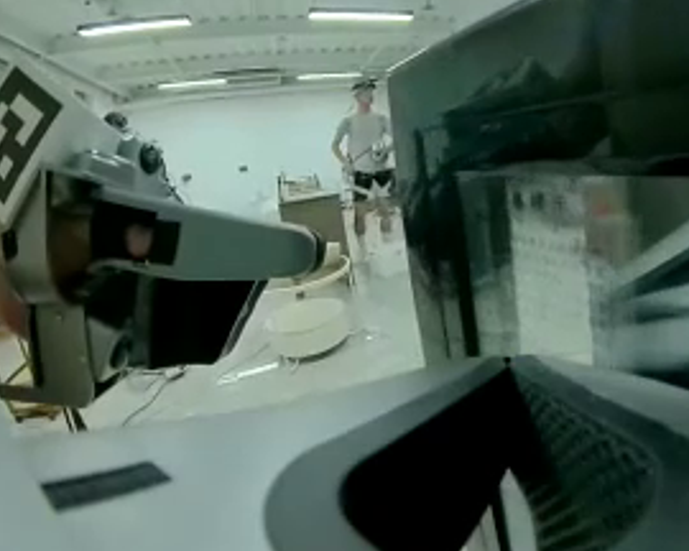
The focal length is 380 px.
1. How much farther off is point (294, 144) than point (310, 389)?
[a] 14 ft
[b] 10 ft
[a] 14 ft
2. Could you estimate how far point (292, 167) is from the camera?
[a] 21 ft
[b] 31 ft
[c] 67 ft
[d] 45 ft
[a] 21 ft
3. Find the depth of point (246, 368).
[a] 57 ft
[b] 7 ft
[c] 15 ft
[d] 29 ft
[b] 7 ft
